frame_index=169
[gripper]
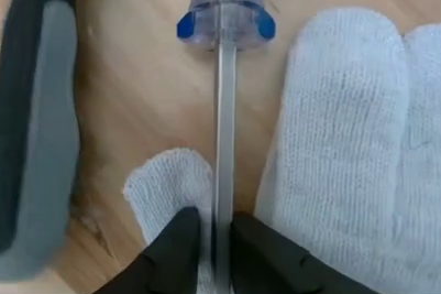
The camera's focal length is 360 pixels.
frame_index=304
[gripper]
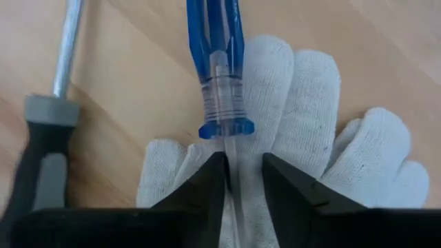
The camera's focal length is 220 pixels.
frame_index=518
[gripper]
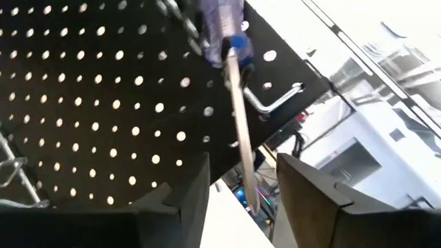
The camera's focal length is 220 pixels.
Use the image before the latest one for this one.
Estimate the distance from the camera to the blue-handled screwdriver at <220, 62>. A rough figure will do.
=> Approximately 10 centimetres
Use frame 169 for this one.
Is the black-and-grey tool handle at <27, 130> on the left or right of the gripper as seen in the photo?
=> Left
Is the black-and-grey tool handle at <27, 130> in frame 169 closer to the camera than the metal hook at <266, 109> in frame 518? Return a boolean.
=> True
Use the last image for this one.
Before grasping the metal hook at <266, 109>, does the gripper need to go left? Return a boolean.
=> False
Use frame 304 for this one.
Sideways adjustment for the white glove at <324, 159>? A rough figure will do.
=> Right: 4 centimetres
